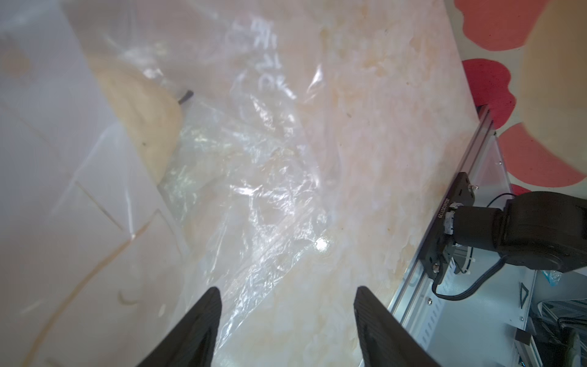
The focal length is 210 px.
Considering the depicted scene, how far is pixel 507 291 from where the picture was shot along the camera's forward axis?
1.713 feet

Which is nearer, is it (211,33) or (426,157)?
(211,33)

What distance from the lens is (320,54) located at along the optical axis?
228mm

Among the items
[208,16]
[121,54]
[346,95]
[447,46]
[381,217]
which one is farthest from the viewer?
[447,46]

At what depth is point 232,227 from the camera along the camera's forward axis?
0.577ft

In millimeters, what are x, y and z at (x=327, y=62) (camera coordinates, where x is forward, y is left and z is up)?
(233, -43, 124)

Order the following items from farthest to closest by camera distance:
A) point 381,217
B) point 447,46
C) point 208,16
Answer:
point 447,46
point 381,217
point 208,16

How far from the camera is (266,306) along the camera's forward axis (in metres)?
0.191

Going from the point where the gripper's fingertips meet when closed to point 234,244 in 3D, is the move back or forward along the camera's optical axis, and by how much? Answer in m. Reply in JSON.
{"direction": "forward", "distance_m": 0.081}

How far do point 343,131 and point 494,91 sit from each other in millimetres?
468

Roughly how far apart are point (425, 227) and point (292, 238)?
251 millimetres

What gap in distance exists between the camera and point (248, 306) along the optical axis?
182 millimetres

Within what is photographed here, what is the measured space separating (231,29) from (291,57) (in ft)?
0.199

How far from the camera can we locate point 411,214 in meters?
0.313

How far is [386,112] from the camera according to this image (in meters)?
0.287

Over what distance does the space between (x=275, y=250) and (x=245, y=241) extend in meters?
0.031

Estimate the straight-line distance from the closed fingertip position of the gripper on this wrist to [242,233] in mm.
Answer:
95

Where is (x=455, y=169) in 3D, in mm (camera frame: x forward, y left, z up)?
(391, -315, 18)

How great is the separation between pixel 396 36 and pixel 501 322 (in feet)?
2.172

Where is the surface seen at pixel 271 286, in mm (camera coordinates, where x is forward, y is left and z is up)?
(193, 17, -94)

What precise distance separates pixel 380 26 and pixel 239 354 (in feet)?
1.291

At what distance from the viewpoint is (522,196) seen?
0.947 ft

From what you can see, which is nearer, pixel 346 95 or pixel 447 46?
pixel 346 95

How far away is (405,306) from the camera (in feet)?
0.990

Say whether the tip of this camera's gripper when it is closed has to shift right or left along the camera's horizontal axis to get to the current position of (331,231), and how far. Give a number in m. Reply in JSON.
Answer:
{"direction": "right", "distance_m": 0.047}

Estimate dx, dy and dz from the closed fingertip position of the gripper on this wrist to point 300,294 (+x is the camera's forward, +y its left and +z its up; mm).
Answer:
(115, -11, -60)
